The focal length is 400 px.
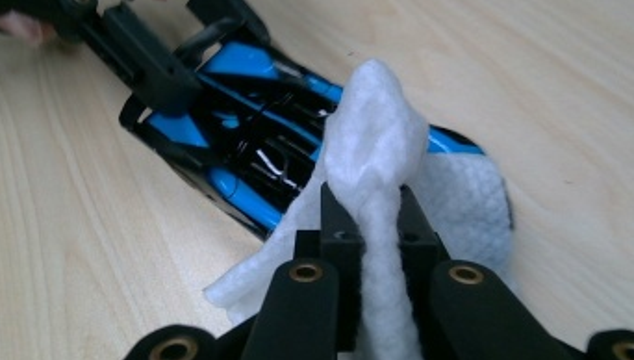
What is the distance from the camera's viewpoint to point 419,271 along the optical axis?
7.3 centimetres

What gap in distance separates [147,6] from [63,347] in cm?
20.0

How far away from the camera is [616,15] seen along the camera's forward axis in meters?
0.18

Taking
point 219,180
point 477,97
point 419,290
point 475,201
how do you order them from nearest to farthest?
1. point 419,290
2. point 475,201
3. point 219,180
4. point 477,97

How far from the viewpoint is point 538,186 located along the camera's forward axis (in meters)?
0.15

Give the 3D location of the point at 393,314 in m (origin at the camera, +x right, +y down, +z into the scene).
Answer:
(0.013, 0.023, 0.070)

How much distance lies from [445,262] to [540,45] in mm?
155

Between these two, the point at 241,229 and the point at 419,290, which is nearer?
the point at 419,290

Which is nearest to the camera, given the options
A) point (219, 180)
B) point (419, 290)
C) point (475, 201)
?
point (419, 290)

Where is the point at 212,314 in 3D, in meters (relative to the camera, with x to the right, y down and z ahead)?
(-0.037, 0.048, 0.143)

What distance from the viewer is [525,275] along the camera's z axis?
5.19 inches

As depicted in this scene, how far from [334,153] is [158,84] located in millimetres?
81

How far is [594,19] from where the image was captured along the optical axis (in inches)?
7.18

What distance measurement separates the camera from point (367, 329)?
0.232ft

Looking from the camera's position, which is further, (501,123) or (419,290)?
(501,123)

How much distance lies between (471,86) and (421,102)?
0.076ft

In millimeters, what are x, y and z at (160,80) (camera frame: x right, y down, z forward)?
(-55, -35, 141)

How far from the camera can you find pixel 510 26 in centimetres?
18.9

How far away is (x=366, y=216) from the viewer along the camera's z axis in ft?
0.27

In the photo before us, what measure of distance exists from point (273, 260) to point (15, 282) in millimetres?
134

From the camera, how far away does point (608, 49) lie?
0.17 m

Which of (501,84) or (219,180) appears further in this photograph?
(501,84)

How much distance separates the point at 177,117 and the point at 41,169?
0.09 meters
